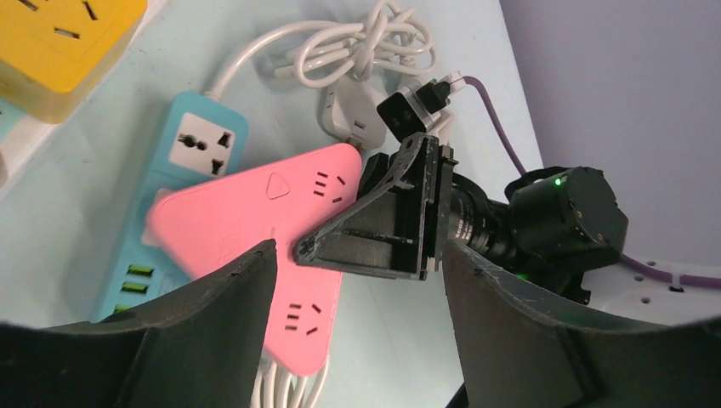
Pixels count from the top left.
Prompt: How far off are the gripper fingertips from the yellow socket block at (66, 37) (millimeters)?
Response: The yellow socket block at (66, 37) is 136 mm away.

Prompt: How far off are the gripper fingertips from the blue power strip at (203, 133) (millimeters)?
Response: The blue power strip at (203, 133) is 135 mm away.

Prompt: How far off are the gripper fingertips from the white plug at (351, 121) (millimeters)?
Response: The white plug at (351, 121) is 192 mm away.

